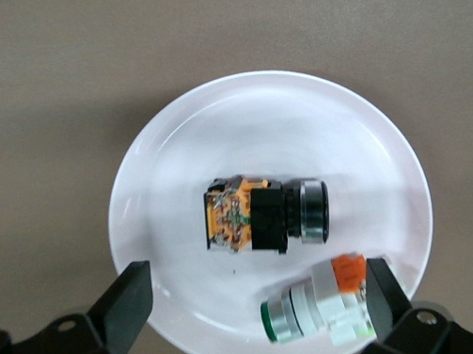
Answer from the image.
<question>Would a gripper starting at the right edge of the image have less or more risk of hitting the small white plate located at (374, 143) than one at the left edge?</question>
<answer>more</answer>
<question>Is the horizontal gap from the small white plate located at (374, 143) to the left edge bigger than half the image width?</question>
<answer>yes</answer>
